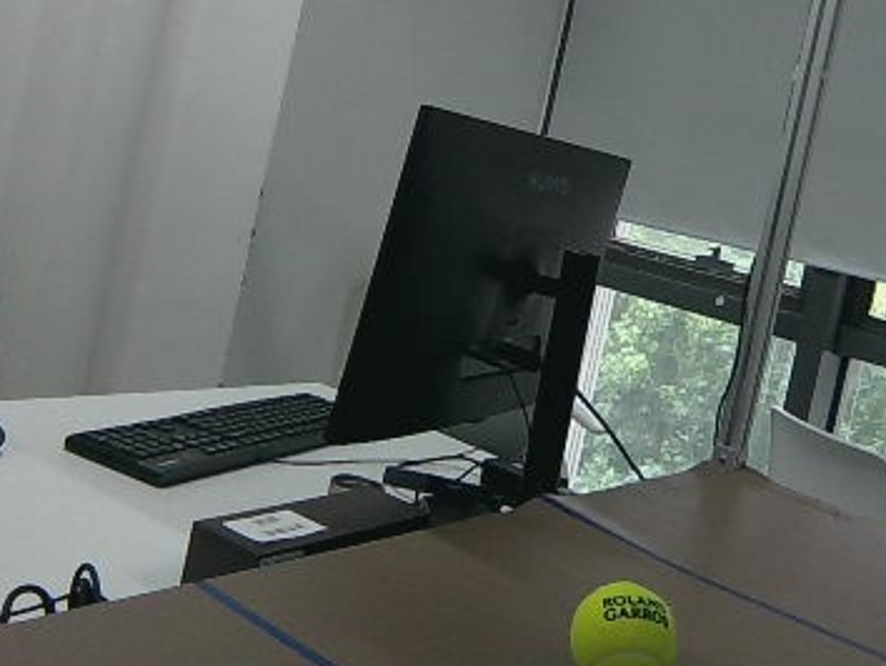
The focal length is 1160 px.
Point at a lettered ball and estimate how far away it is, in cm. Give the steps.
Location: (624, 632)
Edges: (571, 632), (674, 632)
Size in the image = 674 − 571 = 103 px
Actual size ≈ 6.5 cm
Distance from the camera = focal length × actual size / size in the image = 1160 × 6.5 / 103 = 73.2 cm
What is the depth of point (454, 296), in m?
1.148
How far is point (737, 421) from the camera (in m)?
1.392
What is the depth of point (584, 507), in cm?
112.2
